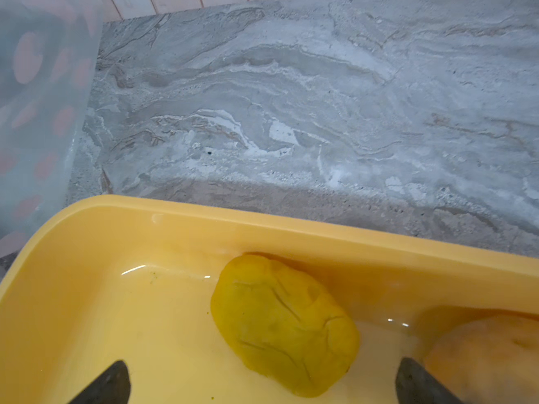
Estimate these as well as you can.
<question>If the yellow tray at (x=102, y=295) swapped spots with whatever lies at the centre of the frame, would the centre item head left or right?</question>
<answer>left</answer>
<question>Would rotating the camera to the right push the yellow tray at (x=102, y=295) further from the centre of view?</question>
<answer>yes</answer>
